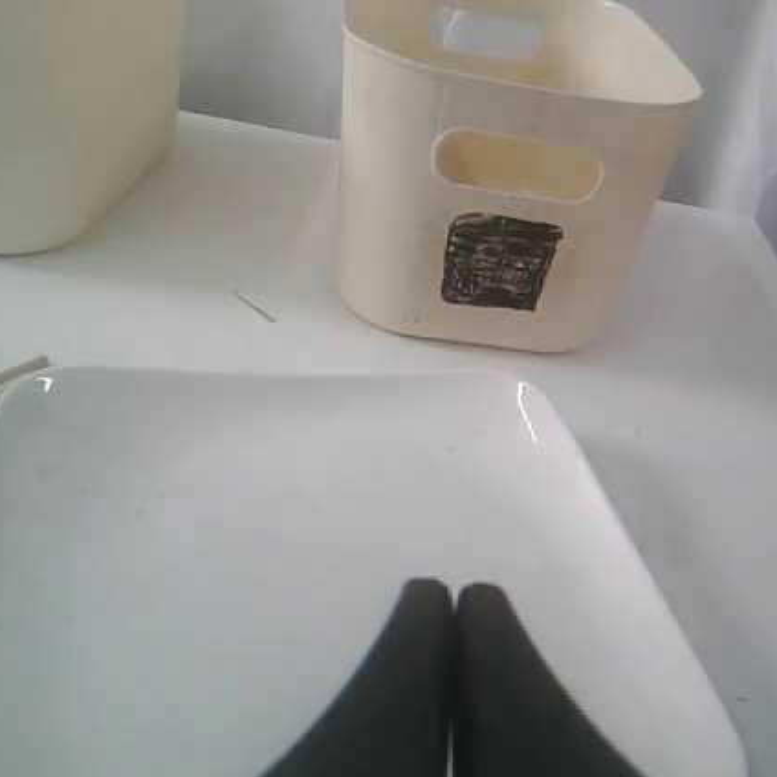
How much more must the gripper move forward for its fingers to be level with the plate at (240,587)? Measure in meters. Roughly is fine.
0.19 meters forward.

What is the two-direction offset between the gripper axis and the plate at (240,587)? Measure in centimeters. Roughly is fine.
You'd move 8 centimeters to the left and 11 centimeters down.

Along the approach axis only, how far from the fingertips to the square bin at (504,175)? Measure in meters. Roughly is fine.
Roughly 0.43 meters.

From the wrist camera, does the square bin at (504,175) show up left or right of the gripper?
Right, that's it.

